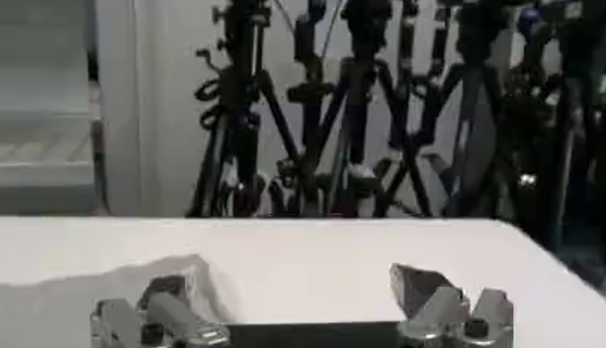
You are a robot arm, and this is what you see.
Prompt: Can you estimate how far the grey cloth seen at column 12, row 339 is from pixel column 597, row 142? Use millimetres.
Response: 1147 millimetres

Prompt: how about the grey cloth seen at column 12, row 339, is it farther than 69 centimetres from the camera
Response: no

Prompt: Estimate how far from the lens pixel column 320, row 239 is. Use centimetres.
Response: 46.5 centimetres

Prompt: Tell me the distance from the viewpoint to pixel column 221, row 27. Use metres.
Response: 1.355 metres

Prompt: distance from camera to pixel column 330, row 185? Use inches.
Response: 42.6 inches

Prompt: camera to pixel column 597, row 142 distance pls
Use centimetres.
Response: 108.6 centimetres

